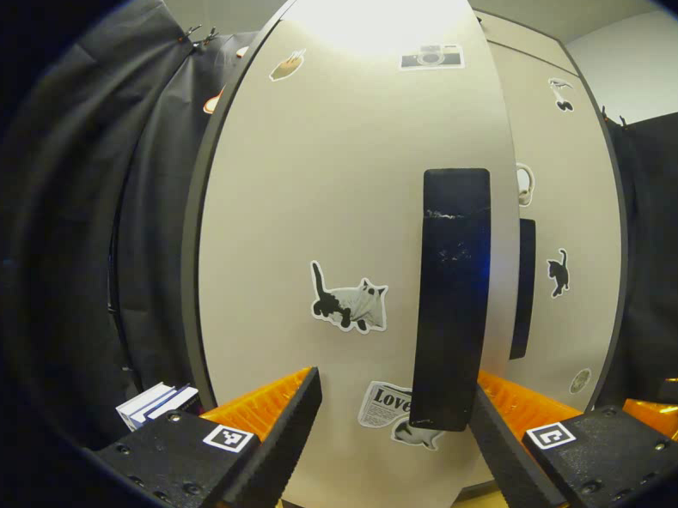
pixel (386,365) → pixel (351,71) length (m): 0.247
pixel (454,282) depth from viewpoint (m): 0.115
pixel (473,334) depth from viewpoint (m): 0.110
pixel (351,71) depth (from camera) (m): 0.176
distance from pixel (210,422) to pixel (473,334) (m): 0.121
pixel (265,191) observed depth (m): 0.196
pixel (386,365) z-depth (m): 0.154
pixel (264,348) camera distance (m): 0.190
